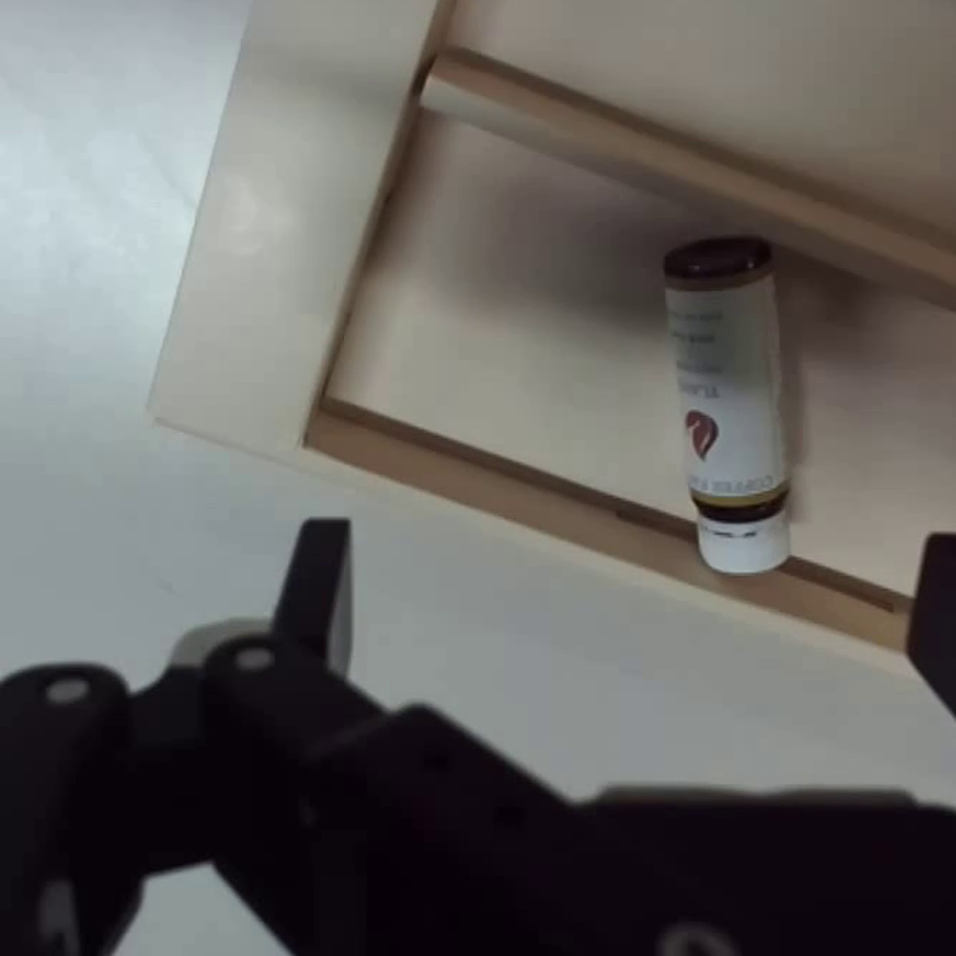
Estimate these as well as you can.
Give the true size of the bottle near <730, 383> along its longest axis. Answer: 0.082 m
Measure the width of the bottle near <730, 383> from the image. Answer: 0.023 m
Please report the distance between the lens and the divider near <809, 215>. Answer: 0.232 m
Depth to the bottle near <730, 383>, please. Answer: 0.240 m
Find the depth of the box near <257, 298>. Answer: 0.235 m
